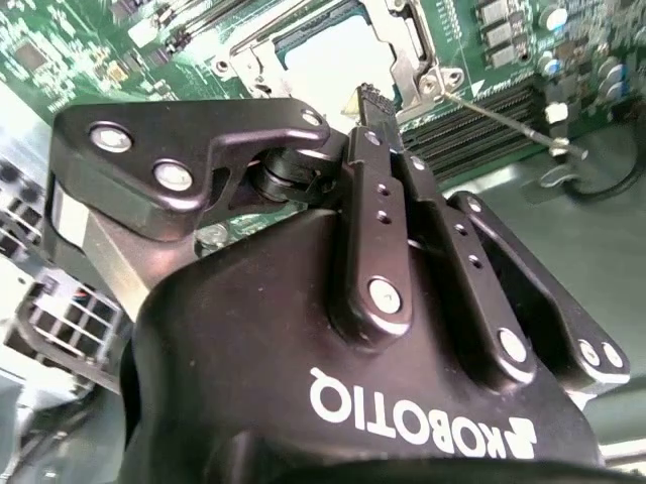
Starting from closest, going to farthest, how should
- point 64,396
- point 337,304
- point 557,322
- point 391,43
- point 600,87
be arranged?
point 337,304, point 557,322, point 391,43, point 600,87, point 64,396

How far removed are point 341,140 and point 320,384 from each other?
0.252 ft

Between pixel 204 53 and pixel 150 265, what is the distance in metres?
0.143

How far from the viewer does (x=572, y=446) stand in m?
0.066

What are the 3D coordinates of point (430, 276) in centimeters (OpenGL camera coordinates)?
(2.2, -0.7, -8.4)

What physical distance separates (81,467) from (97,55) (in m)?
0.225

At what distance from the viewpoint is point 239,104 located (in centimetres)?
9.5

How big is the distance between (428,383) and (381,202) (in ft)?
0.125

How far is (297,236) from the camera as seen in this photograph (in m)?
0.074

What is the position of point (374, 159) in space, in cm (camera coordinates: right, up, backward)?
(1.3, 2.0, -10.1)

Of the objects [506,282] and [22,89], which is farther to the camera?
[22,89]

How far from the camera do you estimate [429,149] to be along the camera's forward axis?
213 mm

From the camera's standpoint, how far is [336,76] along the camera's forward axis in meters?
0.179

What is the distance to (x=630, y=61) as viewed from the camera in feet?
0.612

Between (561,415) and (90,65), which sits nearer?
(561,415)

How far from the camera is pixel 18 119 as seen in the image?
0.213 meters

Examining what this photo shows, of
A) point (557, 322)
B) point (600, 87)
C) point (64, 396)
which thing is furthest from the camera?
point (64, 396)

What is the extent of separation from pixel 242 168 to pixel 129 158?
0.105ft

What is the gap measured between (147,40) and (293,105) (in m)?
0.093

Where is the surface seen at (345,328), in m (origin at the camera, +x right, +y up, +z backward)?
(0.004, -0.013, -0.061)

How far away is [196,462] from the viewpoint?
0.044 meters

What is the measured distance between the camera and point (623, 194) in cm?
18.3

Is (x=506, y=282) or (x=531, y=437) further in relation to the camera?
(x=506, y=282)
